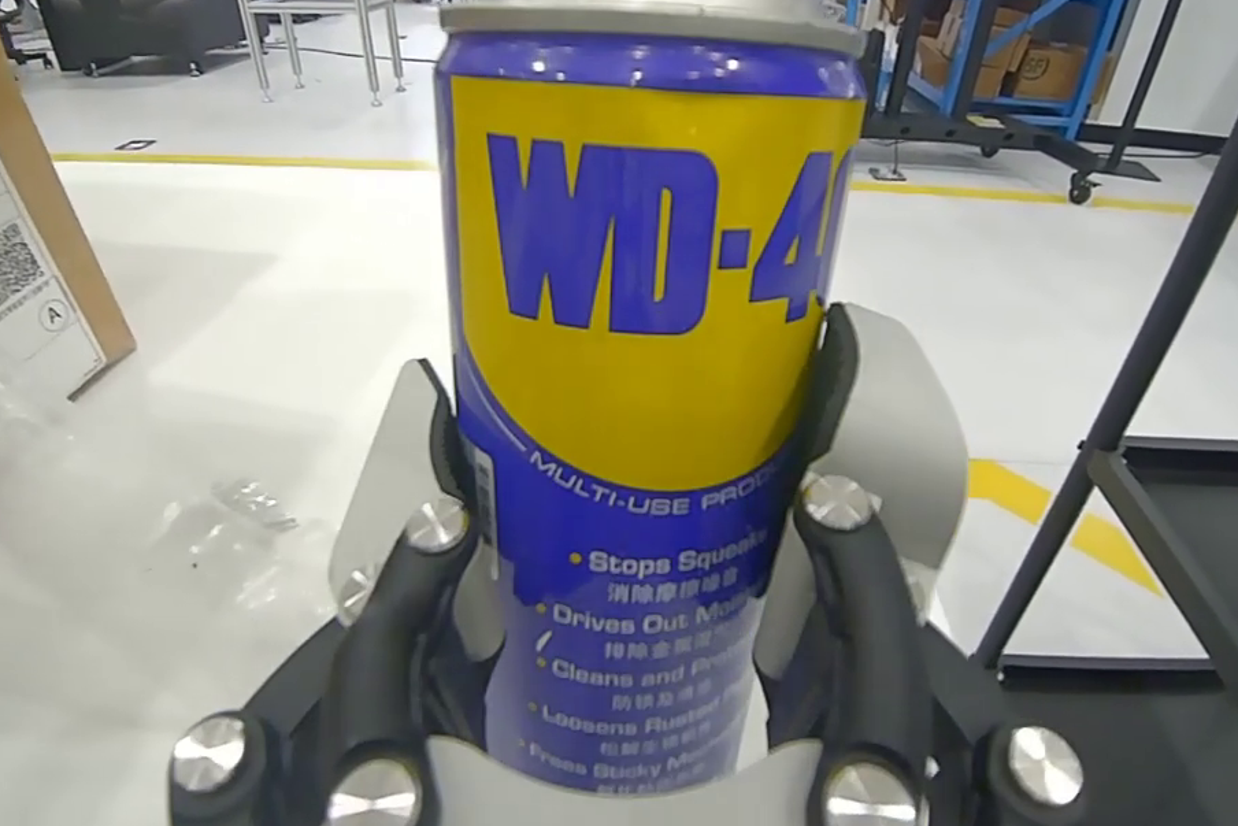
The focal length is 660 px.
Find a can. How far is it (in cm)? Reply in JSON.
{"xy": [651, 114], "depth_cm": 7.1}
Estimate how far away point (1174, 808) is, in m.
0.683
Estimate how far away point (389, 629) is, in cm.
7.3
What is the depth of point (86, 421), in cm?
26.1
